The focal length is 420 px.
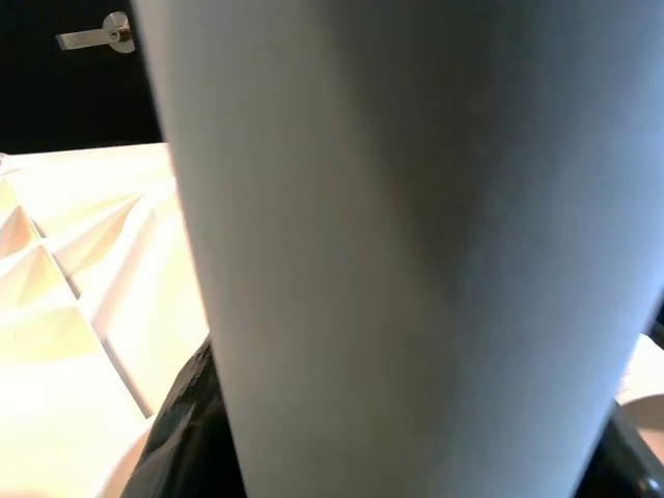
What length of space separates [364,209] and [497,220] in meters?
0.01

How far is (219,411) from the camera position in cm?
6.4

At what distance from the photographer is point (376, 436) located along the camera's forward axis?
0.06 metres

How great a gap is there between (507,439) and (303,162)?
0.163 ft

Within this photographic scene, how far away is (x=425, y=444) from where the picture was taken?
0.198ft

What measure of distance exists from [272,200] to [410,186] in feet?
0.05

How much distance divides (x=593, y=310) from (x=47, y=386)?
0.21 metres

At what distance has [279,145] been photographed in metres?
0.04

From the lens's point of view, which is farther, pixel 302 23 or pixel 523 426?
pixel 523 426

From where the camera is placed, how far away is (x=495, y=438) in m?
0.06

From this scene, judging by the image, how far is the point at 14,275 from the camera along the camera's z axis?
24.5 cm

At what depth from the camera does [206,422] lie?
63 millimetres

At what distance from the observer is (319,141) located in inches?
1.67

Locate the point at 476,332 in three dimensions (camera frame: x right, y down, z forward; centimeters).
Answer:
(1.8, 1.1, 5.2)

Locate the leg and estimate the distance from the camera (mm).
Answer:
(415, 249), 48 mm

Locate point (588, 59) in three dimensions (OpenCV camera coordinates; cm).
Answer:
(2.5, -1.8, 4.1)
